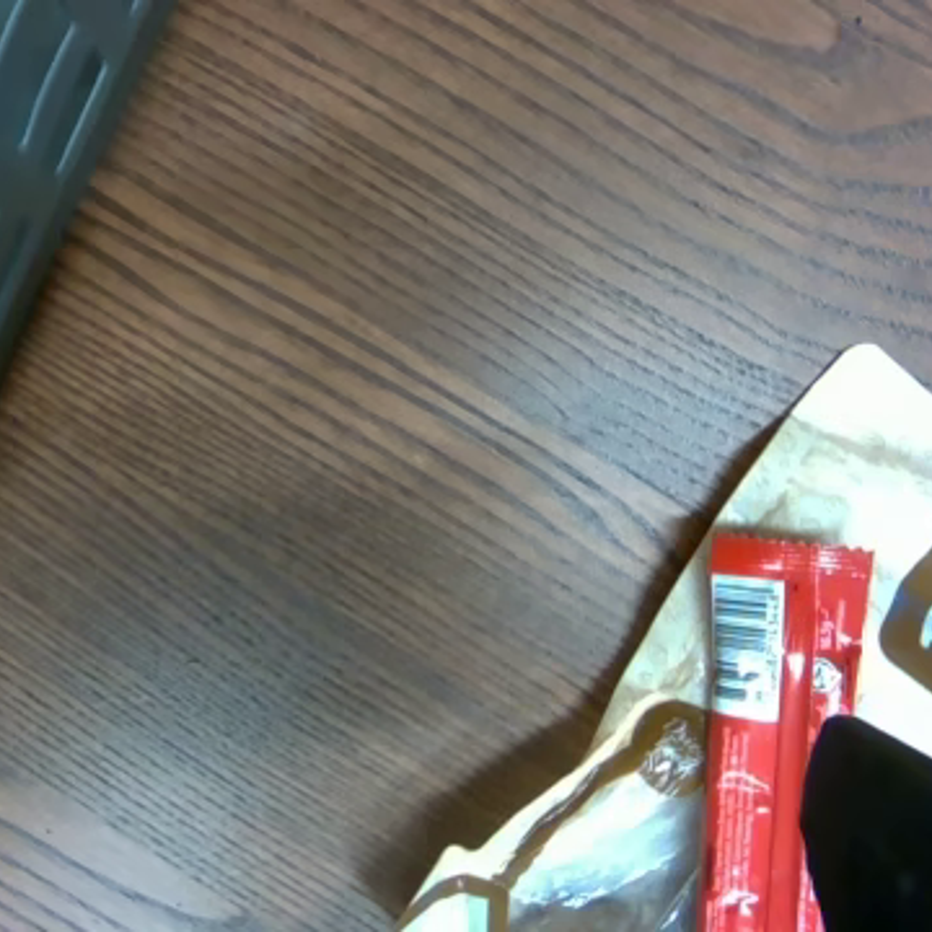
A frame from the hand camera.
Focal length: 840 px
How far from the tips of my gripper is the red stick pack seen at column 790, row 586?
I'd put it at 14.2 centimeters.

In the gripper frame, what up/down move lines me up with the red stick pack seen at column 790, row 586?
You'd move 3.7 centimeters down.

